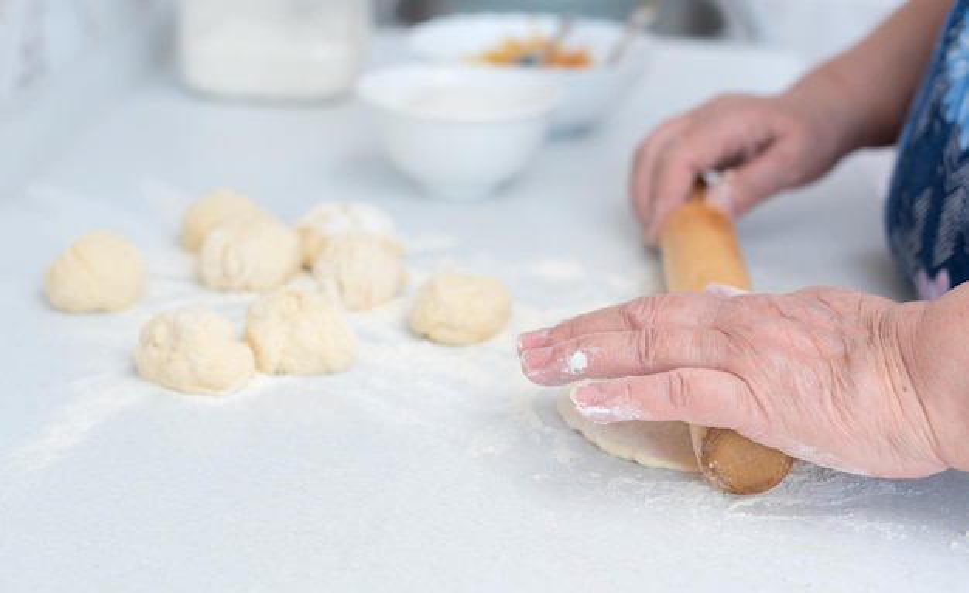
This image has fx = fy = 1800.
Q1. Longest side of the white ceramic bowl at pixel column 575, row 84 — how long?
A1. 157 mm

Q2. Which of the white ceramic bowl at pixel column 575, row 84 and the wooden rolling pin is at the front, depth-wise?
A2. the wooden rolling pin

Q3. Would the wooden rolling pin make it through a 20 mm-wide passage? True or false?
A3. false

